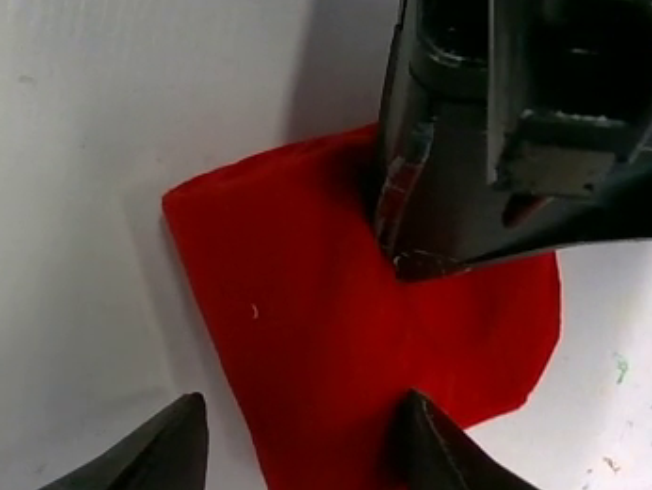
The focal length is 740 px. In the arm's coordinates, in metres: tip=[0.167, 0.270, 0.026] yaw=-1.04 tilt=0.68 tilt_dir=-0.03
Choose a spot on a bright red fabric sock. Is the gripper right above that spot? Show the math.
Bright red fabric sock: pixel (323, 338)
Where the gripper would land: (301, 412)
Error right in the image ≈ 0.005 m
Error up in the image ≈ 0.016 m
Image right, in the arm's axes = (cos(yaw), sin(yaw)) = (cos(-1.04), sin(-1.04)) = (0.506, -0.862)
Image up, in the arm's axes = (-sin(yaw), cos(yaw)) = (0.862, 0.506)
Move = error right × image right + error up × image up = 0.005 × (0.506, -0.862) + 0.016 × (0.862, 0.506) = (0.016, 0.004) m
Goal = tip + move = (0.167, 0.270) + (0.016, 0.004) = (0.183, 0.274) m
Length of the move = √(0.016² + 0.004²) = 0.016 m
Lined up (within 0.02 m)? 0.016 < 0.02, so yes
